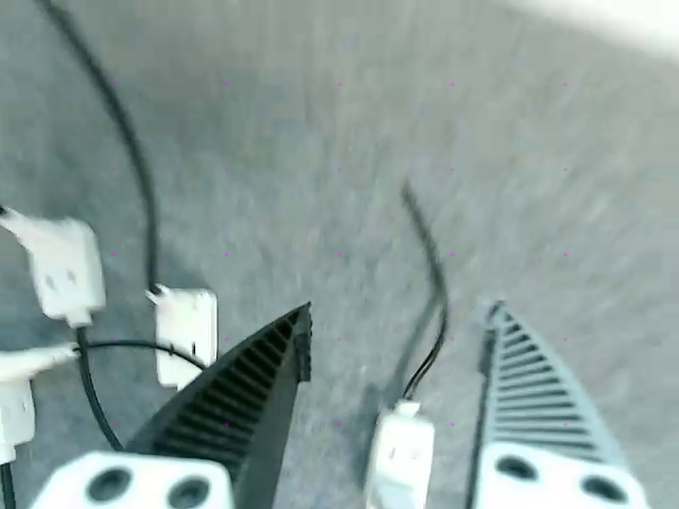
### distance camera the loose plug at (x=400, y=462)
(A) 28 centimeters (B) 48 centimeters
A

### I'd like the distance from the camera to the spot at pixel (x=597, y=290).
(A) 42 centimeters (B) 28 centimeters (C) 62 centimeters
B

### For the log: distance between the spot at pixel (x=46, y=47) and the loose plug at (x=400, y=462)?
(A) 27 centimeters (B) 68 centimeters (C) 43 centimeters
C

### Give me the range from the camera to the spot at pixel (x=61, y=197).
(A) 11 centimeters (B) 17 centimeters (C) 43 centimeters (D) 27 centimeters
C

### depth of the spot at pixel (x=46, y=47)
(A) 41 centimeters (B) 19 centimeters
A

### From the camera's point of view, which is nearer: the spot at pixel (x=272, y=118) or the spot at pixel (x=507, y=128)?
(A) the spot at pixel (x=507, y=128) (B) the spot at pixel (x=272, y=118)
A

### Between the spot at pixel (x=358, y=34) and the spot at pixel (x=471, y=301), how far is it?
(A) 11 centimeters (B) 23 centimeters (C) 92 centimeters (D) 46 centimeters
B

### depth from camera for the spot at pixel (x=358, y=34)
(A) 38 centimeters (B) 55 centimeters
A

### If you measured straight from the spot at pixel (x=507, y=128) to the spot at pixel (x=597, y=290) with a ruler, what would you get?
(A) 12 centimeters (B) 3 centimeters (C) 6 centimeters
A

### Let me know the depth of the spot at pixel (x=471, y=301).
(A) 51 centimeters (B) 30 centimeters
B

